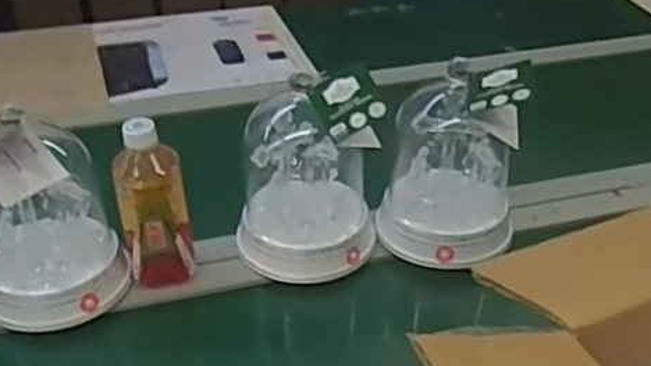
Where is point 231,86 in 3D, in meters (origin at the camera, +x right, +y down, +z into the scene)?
(-0.140, -0.142, 1.181)

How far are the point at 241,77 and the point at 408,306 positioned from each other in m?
0.485

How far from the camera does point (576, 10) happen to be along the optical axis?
1.456m

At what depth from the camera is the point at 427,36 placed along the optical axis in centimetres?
139.6

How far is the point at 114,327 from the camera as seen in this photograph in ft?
2.785

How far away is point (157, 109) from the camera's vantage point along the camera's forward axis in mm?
1143

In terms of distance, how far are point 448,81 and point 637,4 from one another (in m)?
0.820

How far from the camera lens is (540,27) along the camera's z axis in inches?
54.75

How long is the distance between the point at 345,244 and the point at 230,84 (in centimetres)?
45.4

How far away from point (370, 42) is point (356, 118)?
0.664 metres

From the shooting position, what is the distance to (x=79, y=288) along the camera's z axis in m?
0.772

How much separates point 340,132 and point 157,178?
18.1 cm

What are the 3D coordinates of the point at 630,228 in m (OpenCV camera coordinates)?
(0.229, 0.035, 0.587)

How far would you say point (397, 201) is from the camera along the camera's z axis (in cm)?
90.6

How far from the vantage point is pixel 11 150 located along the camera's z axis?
27.74 inches

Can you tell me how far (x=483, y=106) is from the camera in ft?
2.517

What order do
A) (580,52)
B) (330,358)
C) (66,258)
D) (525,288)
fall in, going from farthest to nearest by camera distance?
(580,52), (330,358), (66,258), (525,288)

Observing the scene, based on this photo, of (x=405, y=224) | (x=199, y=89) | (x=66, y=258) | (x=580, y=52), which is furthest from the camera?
(x=580, y=52)

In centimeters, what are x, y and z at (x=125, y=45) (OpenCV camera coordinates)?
(-33.6, -23.1, 133.7)

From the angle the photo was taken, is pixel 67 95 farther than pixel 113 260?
Yes

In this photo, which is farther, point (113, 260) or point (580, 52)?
point (580, 52)

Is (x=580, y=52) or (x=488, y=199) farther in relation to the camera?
(x=580, y=52)

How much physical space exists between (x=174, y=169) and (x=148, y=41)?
64.3cm
